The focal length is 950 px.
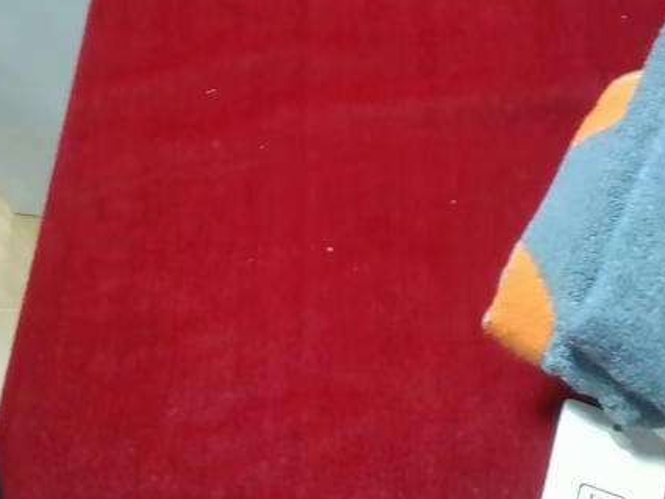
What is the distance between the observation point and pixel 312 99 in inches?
17.61

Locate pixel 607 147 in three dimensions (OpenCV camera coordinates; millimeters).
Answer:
(100, -37, 346)

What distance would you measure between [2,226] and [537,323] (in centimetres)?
107.4

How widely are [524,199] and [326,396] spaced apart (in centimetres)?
12.1

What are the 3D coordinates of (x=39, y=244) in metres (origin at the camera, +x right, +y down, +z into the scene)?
(-0.130, -0.002, 0.424)

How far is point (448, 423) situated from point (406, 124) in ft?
0.461

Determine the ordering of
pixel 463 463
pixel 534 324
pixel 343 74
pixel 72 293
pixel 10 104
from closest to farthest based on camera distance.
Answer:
pixel 534 324 → pixel 463 463 → pixel 72 293 → pixel 343 74 → pixel 10 104

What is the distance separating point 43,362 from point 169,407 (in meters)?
0.059

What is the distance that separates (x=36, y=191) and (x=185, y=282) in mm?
863

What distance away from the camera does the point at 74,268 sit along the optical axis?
416 millimetres

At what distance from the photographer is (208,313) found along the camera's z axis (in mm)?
400

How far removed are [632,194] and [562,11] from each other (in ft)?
0.553

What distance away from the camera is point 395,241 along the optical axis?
40.8 cm

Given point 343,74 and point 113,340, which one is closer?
point 113,340

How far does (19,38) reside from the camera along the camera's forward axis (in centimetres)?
92.9

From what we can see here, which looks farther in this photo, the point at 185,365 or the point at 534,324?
the point at 185,365

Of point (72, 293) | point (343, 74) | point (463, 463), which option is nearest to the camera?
point (463, 463)

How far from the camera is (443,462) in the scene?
365 millimetres

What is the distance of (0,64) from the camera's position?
0.973 metres

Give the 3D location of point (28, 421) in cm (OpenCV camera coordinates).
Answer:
(-12.1, 6.8, 38.6)

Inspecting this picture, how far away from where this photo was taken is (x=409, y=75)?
0.449m

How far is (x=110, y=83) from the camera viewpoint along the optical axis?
46.3 cm

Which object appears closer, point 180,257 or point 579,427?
point 579,427
